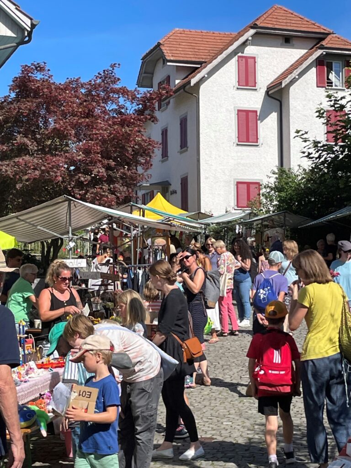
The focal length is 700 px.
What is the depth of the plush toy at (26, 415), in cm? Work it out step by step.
Opposite edges: (24, 404), (24, 428)
Actual size: about 18.9 cm
Size in the image = 428 - 404 = 24 px
Distance from the camera = focal length * actual size / size in the image = 700 * 18.9 / 24 = 551.2 cm
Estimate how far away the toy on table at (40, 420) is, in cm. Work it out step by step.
Opposite edges: (29, 404), (45, 437)
Actual size: about 29.9 cm
Size in the image = sqrt((45 - 29)^2 + (437 - 404)^2) = 37 px
Distance from the camera = focal length * actual size / size in the image = 700 * 29.9 / 37 = 565.7 cm
